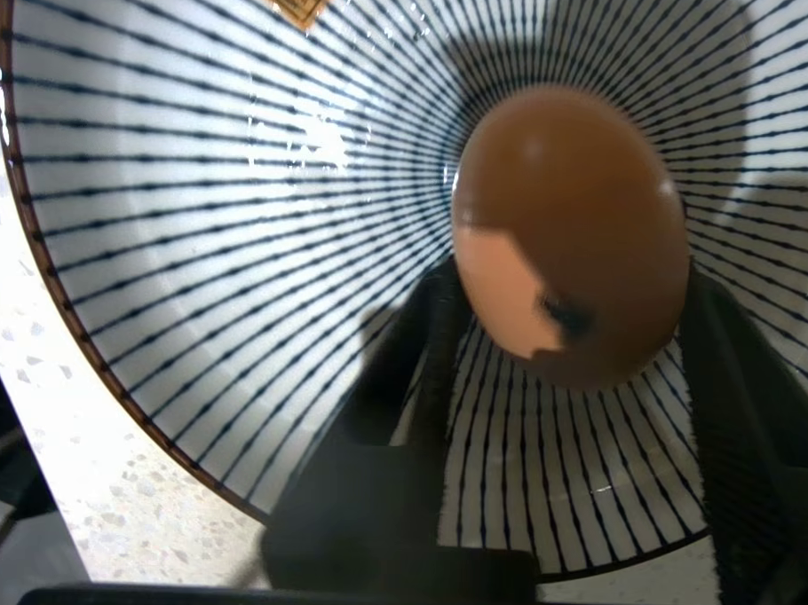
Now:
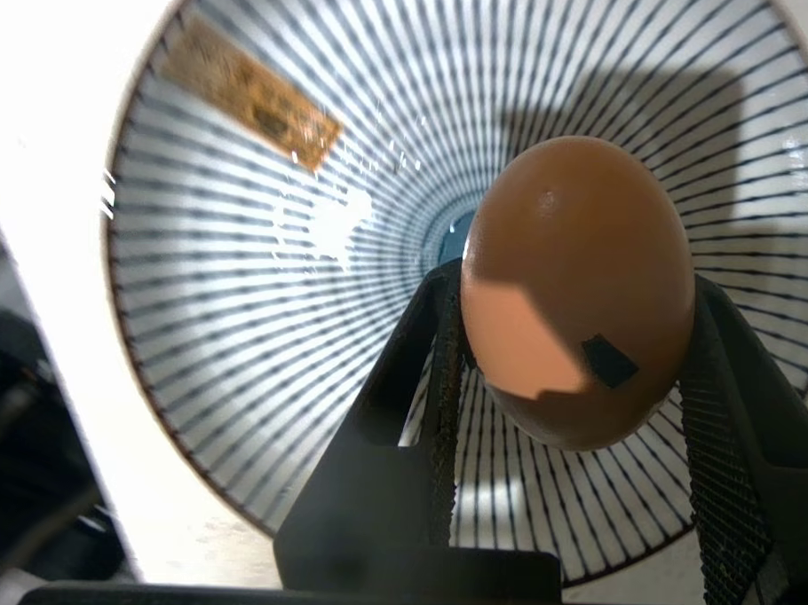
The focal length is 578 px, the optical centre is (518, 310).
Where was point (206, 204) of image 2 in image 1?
[156, 61]
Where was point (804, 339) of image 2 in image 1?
out of view
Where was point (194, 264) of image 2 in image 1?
[140, 145]
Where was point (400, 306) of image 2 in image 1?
[409, 220]
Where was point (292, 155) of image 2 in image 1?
[274, 6]
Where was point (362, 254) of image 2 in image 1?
[364, 149]
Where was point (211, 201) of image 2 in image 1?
[163, 58]
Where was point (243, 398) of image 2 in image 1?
[201, 324]
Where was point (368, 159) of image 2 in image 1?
[380, 19]
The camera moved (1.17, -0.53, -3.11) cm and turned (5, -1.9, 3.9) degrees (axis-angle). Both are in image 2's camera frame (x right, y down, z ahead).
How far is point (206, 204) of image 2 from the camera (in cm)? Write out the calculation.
In image 1: (156, 61)
Lens distortion: small
With the camera's turn undone = (156, 61) rotated by (-5, 1.9, -3.9) degrees = (179, 146)
Shift in y = 146 - 204 = -58 px
Pixels from centre = 146 - 310 = -164 px
Depth = (focal length × move down - pixels from centre × move ahead) / shift = (578 × (-0.53) - (-164) × (-3.11)) / (-58) = (-306.34 - 510.04) / (-58) = -816.38 / (-58) = 14.1 cm
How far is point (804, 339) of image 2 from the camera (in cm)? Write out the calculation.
In image 1: out of view, so can't triangulate
Estimated depth ≈ 15.8 cm
